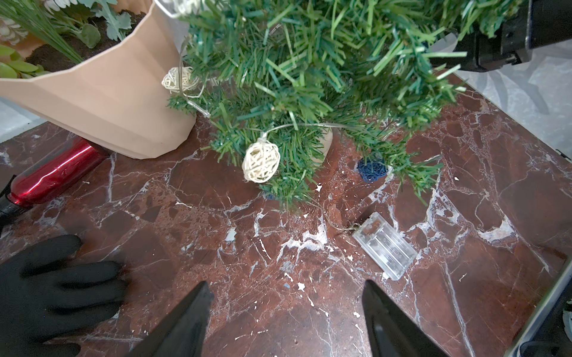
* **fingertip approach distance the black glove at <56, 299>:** 9 centimetres.
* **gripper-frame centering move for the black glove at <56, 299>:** Left: 28 centimetres, down: 15 centimetres.
